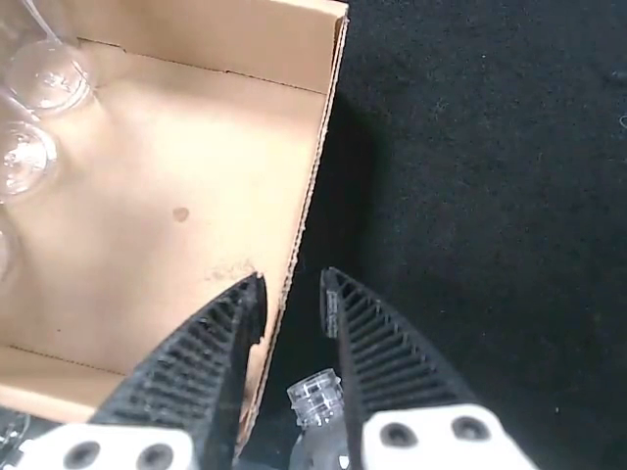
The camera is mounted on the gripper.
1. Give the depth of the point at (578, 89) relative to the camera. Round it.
20 cm
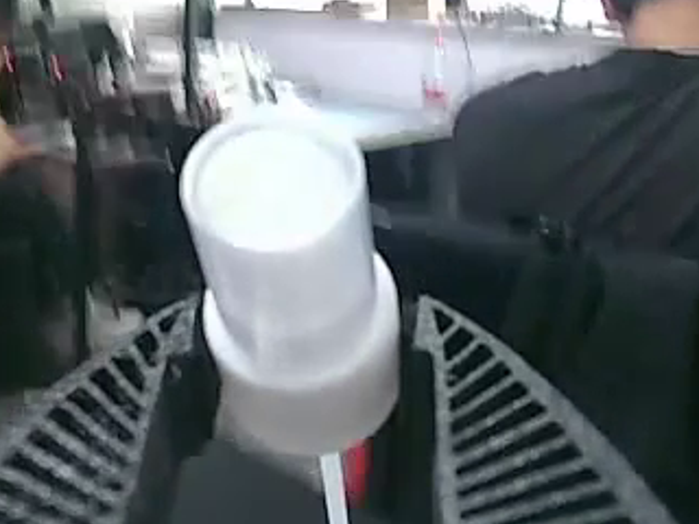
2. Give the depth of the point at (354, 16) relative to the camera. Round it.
271 cm
